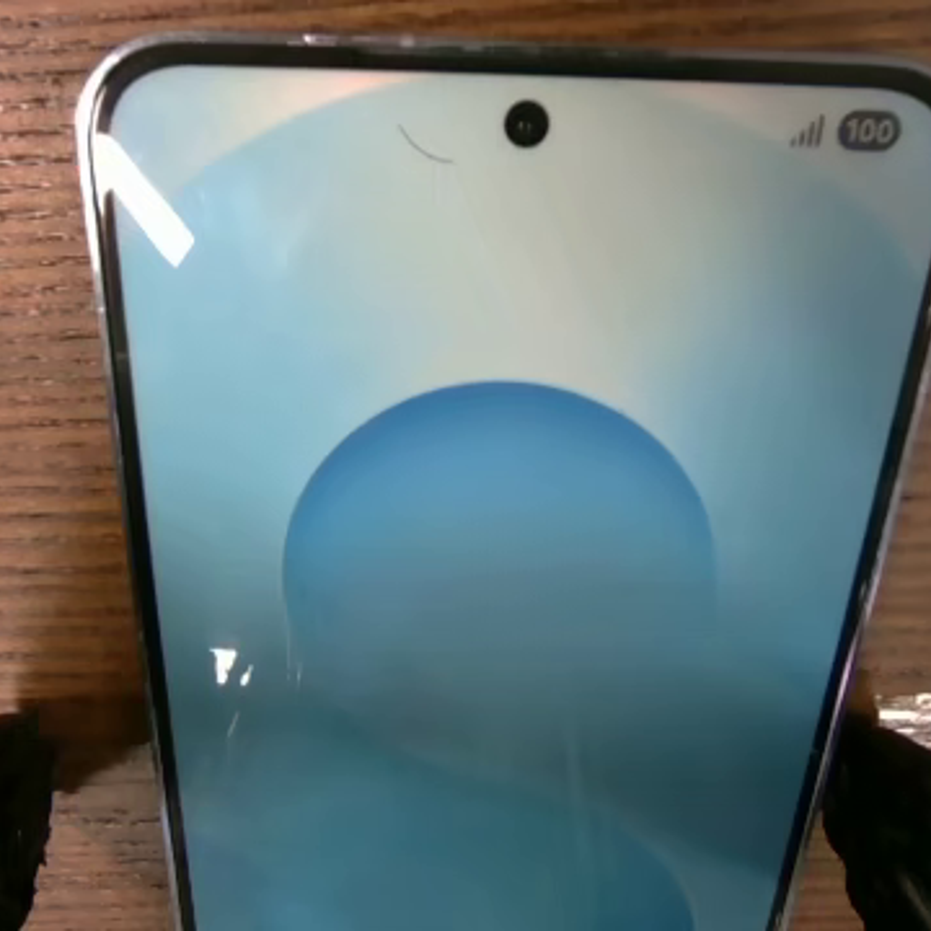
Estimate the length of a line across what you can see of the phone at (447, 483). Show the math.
True span: about 7.2 cm
Endpoints: (122, 483), (896, 483)
Span in the image = 896 - 122 = 774 px
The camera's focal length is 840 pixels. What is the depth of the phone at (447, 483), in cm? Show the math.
Distance from the camera = focal length * true span / span in the image = 840 * 7.2 / 774 = 7.8 cm
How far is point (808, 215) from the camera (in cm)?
6.9
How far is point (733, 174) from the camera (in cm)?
6.8
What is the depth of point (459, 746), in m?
0.088
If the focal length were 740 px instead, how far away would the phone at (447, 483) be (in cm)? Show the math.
Distance from the camera = focal length * true span / span in the image = 740 * 7.2 / 774 = 6.9 cm
